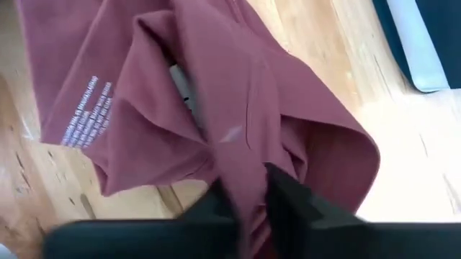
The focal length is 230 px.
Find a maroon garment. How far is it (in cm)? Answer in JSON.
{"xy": [106, 45], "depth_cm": 9.5}
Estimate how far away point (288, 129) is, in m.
0.13
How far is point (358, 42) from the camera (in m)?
0.18
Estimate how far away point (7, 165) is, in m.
0.12
